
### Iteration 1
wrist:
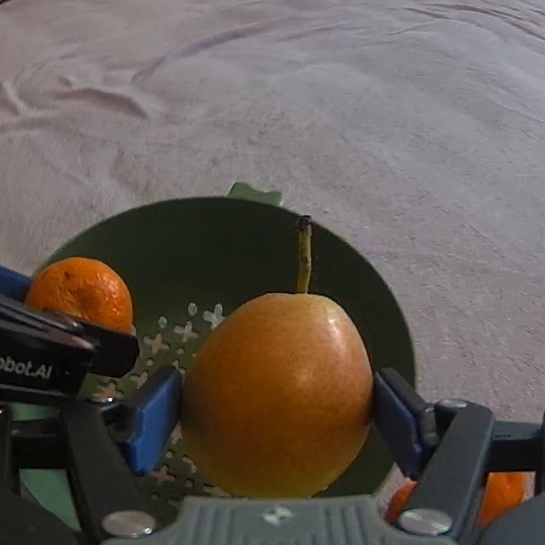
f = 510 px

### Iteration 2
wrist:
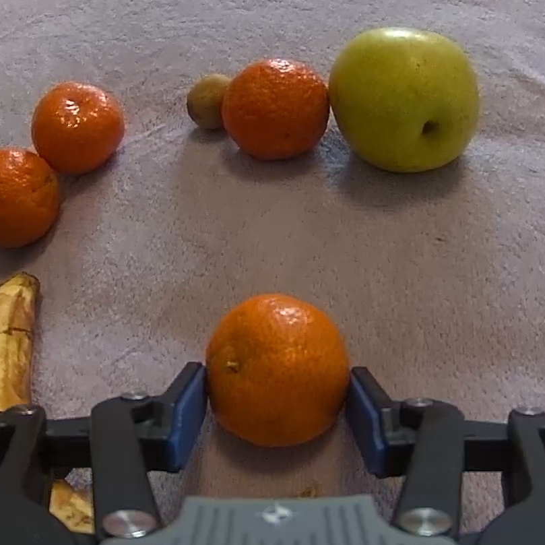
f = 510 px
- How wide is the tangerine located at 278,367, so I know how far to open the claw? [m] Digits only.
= 0.038
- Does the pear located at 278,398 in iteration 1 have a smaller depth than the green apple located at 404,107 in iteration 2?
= yes
